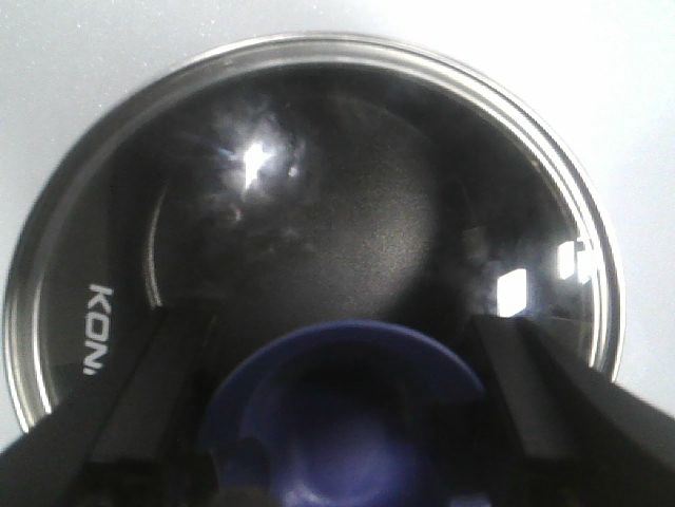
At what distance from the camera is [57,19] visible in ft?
0.633

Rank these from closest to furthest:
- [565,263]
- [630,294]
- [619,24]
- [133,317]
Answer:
[565,263], [133,317], [619,24], [630,294]

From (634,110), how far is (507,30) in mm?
67

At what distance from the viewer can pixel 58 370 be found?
0.463ft

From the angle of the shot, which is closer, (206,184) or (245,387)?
(245,387)

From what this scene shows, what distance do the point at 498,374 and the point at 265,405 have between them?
0.048 metres

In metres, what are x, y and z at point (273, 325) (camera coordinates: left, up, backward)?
(0.027, -0.040, -0.216)

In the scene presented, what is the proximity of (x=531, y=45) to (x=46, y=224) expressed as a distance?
0.621 ft

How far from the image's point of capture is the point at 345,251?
216 mm

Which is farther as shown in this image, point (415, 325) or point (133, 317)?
point (415, 325)

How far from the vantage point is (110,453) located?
2.80 inches

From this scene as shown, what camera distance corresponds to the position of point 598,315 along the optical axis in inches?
5.99

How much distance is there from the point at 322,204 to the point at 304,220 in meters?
0.010

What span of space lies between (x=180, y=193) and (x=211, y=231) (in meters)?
0.019

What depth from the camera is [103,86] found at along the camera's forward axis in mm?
200

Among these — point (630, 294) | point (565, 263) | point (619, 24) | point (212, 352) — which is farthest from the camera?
point (630, 294)

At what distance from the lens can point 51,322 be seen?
0.464 ft

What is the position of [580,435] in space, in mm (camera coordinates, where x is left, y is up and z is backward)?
(-37, -31, -80)

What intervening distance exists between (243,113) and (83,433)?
0.140m

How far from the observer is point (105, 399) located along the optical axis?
0.080m

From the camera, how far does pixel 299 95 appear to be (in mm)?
195

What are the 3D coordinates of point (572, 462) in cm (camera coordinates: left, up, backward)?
(-3.4, -3.4, -7.6)
